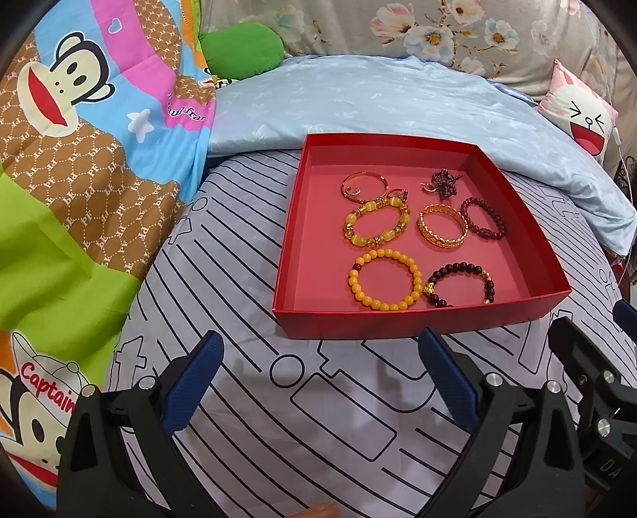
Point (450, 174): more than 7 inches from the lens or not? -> yep
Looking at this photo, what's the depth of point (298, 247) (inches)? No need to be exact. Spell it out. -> nine inches
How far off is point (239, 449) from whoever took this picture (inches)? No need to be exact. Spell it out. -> five inches
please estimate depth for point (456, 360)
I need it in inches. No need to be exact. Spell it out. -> three inches
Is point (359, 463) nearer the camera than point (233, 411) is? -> yep
